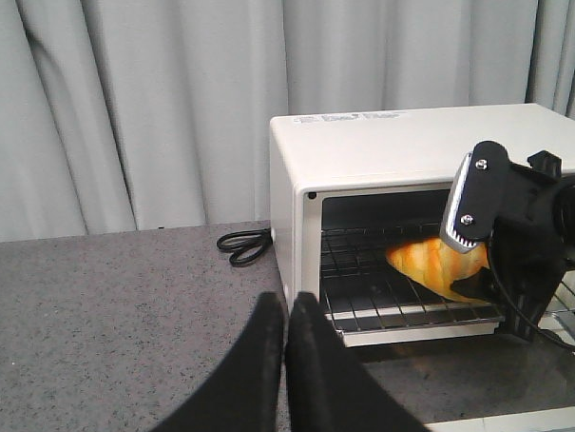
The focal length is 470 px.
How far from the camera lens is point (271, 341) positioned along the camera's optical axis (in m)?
0.088

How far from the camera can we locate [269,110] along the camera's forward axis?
0.655 m

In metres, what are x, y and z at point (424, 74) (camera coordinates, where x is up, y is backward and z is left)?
(0.208, -0.683, -0.201)

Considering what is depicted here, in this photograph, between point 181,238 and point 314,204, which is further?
point 181,238

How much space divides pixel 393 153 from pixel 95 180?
43.7 cm

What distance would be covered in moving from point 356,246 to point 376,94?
25.5 cm

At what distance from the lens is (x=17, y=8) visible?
0.568m

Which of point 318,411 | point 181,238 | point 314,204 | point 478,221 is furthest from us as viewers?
point 181,238

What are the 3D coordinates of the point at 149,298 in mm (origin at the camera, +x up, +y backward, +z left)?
(-101, -584, 170)

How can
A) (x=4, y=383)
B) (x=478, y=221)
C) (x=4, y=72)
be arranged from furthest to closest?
(x=4, y=72)
(x=4, y=383)
(x=478, y=221)

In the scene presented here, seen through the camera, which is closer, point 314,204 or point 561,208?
point 561,208

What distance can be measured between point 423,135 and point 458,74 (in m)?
0.240

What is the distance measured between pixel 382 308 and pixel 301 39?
1.272 feet

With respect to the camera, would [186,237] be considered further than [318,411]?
Yes

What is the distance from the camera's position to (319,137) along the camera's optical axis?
1.631ft

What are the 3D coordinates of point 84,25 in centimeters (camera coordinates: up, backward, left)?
(23.6, -57.5, 25.2)

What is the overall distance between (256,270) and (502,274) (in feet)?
1.147

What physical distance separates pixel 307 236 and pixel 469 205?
16.3 cm

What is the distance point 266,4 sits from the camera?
0.593 m

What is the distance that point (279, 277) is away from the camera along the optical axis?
61.9cm

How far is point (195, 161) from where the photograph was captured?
69.7 cm

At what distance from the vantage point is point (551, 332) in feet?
1.572

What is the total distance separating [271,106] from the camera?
0.654 metres
